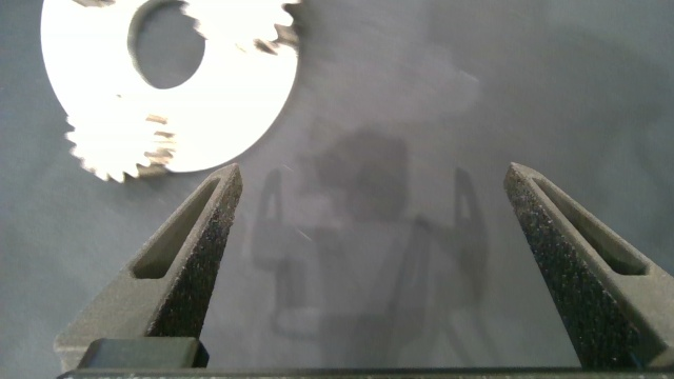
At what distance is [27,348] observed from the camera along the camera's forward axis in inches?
8.53

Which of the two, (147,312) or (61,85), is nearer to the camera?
(147,312)

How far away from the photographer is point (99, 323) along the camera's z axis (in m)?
0.066

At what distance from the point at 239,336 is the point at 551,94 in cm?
22.5

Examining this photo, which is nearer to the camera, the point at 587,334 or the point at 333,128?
the point at 587,334

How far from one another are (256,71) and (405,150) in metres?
0.093

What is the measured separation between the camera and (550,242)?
9.6 centimetres

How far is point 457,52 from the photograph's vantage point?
0.184m

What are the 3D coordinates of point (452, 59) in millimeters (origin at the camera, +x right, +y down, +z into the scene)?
(60, -71, 184)

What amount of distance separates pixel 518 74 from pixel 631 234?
0.354 ft

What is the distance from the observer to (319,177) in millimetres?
194

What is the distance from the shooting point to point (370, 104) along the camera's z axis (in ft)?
0.620

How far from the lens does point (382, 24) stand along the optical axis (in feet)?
0.607

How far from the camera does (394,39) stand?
0.185 metres

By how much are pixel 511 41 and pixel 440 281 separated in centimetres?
13.7

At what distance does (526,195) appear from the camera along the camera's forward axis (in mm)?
110

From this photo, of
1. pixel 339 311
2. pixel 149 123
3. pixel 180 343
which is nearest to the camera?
pixel 180 343

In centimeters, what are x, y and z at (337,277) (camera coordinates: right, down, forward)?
(-0.2, 5.1, 19.9)

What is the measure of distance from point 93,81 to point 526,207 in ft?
0.734

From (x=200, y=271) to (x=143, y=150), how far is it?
10.7 cm

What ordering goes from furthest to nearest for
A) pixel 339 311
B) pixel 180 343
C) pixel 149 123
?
pixel 339 311
pixel 149 123
pixel 180 343

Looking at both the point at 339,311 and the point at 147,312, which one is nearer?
the point at 147,312

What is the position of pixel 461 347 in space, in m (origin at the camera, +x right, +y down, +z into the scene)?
(0.070, 0.092, 0.199)
